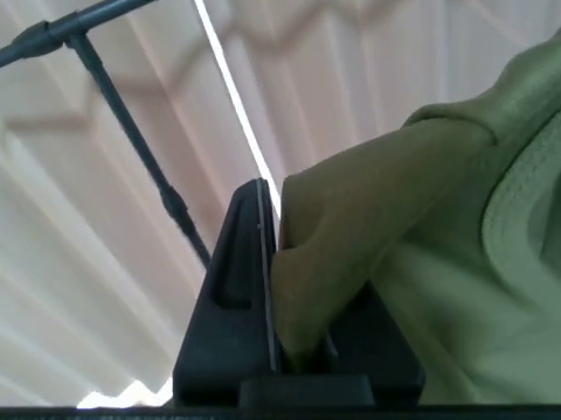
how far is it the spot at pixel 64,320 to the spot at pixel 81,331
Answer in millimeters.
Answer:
64mm
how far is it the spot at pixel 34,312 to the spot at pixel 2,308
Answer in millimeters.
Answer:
72mm
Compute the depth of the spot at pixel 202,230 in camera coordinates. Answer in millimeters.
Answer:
895mm
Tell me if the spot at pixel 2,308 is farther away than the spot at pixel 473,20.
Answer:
yep
